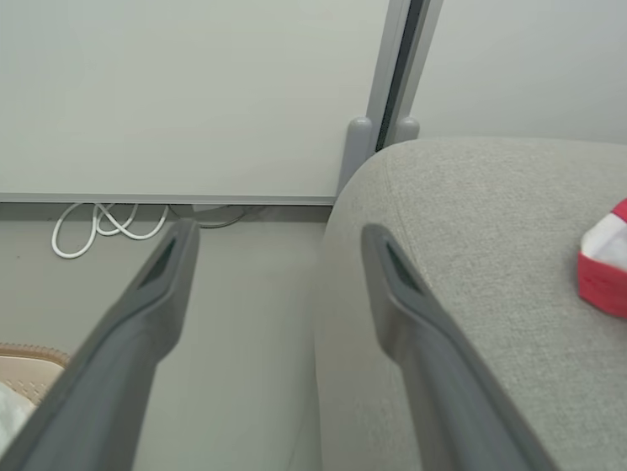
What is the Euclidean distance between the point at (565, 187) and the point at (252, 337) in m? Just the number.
0.446
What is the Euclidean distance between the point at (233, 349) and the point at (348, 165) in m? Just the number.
0.352
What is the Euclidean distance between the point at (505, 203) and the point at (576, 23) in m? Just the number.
0.456
